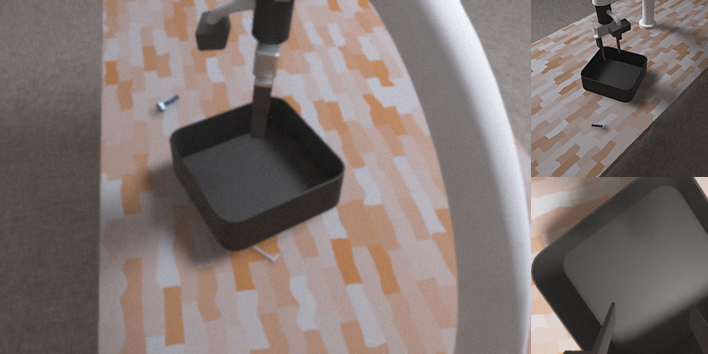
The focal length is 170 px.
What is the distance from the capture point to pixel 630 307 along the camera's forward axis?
0.843ft

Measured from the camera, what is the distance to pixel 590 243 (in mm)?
258

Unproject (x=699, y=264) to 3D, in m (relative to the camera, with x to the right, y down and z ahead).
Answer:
(0.112, -0.001, 0.227)

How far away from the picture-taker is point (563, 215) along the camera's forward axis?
0.870 ft

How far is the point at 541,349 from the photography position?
0.303 m

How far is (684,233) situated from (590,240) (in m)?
0.134

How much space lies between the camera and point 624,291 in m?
0.256

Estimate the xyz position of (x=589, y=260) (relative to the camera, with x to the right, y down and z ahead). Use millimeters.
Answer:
(-44, -7, 262)

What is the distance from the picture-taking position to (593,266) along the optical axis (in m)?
0.262

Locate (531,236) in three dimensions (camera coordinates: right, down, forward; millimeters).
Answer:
(-134, -44, 281)

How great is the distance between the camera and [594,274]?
10.35 inches

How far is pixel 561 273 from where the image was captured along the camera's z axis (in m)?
0.263

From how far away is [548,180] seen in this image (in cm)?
26.4
